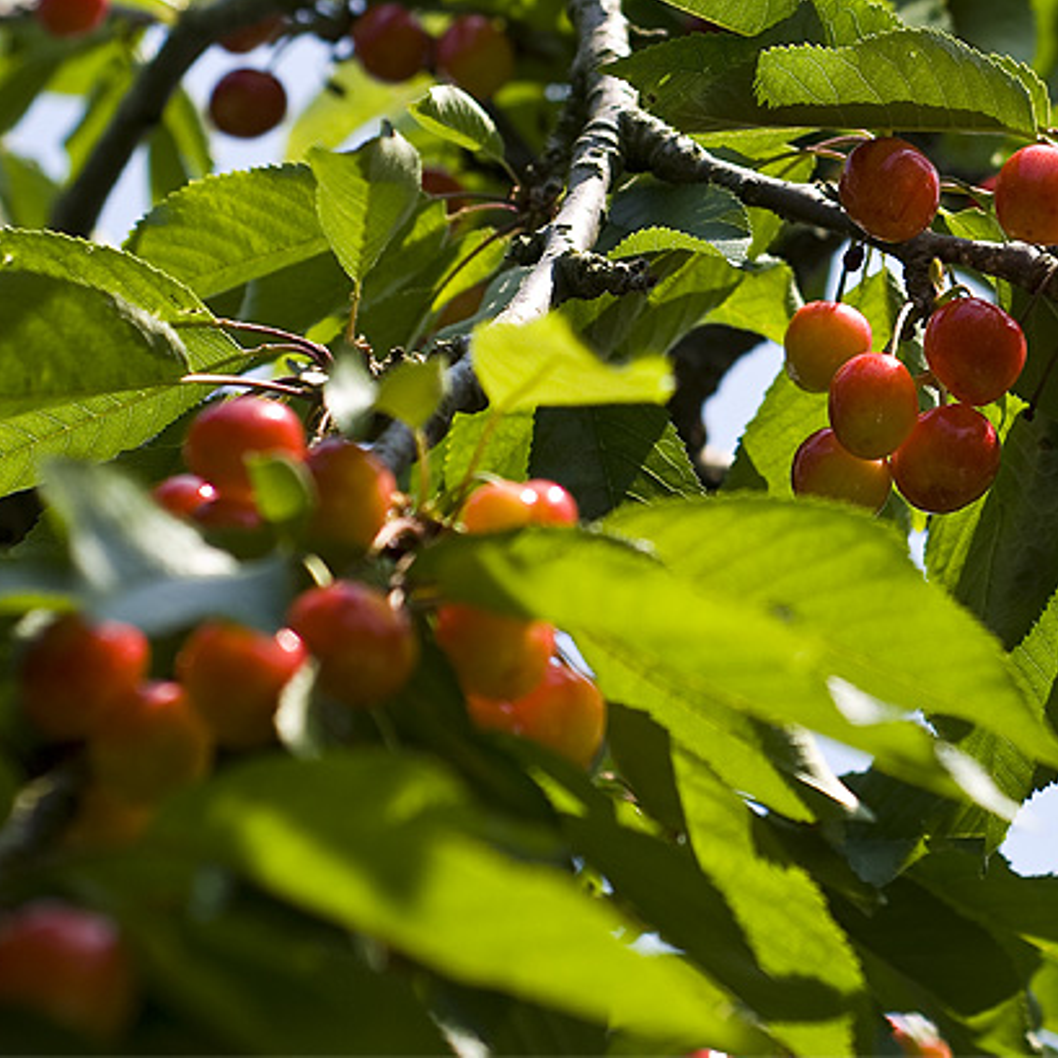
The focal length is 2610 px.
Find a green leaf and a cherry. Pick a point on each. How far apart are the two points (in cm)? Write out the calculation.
Green leaf: pixel (441, 885), depth ≈ 30.7 cm
Cherry: pixel (60, 968), depth ≈ 31.0 cm
Difference in the image plane ≈ 4.7 cm
Depth difference = 31.0 − 30.7 = 0.3 cm
Distance = √(difference in the image plane² + depth difference²) = √(4.7² + 0.3²) = 4.7 cm
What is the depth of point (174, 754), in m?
0.335
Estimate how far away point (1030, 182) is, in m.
0.468
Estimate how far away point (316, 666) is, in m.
0.346
